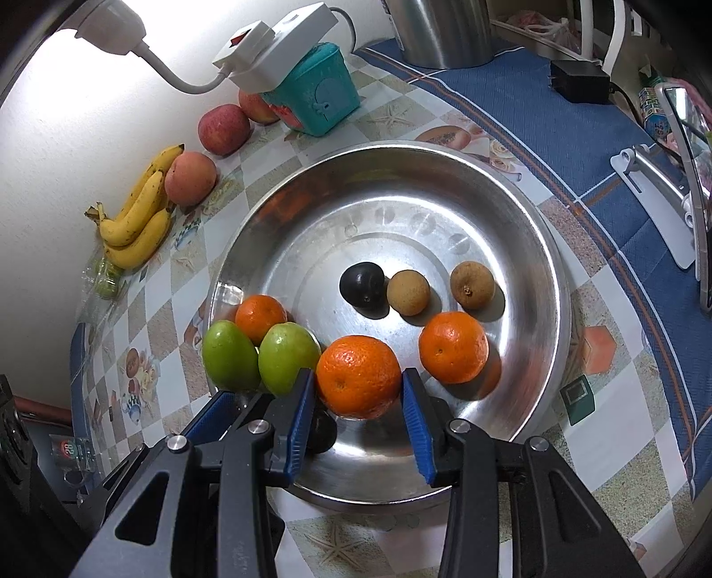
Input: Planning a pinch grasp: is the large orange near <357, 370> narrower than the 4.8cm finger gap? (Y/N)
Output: Y
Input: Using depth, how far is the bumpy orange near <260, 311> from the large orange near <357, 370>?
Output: 9.1cm
